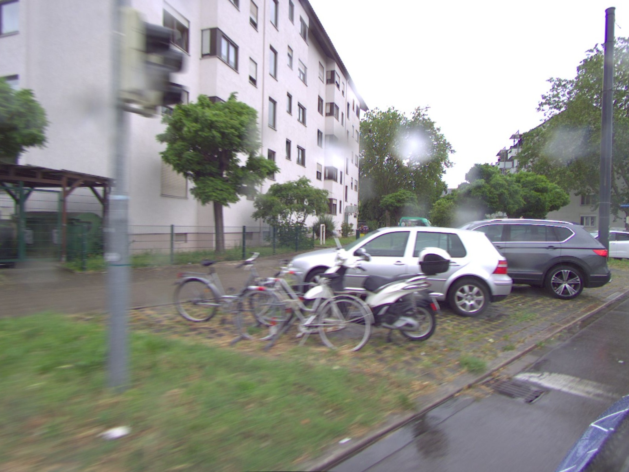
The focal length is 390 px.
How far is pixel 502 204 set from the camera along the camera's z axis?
2349 cm

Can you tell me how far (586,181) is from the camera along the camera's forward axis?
140 ft

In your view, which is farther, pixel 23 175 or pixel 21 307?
pixel 23 175

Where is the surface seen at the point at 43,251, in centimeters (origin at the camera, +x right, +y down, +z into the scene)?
(-824, 45, 1137)

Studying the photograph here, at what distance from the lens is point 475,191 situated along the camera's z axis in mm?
23418

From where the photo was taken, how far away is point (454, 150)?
2554 inches

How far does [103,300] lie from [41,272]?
4.04 m

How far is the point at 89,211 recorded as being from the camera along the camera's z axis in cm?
1299

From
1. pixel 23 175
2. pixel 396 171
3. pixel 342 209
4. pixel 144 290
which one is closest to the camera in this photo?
pixel 144 290

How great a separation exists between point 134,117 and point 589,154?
49.6 m

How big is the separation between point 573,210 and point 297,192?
4867cm

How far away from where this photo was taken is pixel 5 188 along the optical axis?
39.1 ft

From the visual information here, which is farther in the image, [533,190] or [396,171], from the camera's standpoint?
[396,171]

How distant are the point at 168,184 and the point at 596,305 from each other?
13.2 metres

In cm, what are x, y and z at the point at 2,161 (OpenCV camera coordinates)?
(-1196, -274, 1418)

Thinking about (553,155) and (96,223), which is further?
(553,155)

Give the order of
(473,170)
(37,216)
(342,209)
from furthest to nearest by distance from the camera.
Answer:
(342,209) → (473,170) → (37,216)

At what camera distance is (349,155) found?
4080 cm

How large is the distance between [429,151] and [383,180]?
991 cm

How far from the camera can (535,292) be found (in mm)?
9242

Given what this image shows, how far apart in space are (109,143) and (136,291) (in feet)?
25.5

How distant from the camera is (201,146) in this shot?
38.5 feet

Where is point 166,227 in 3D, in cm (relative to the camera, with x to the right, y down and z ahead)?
(-554, -31, 1424)
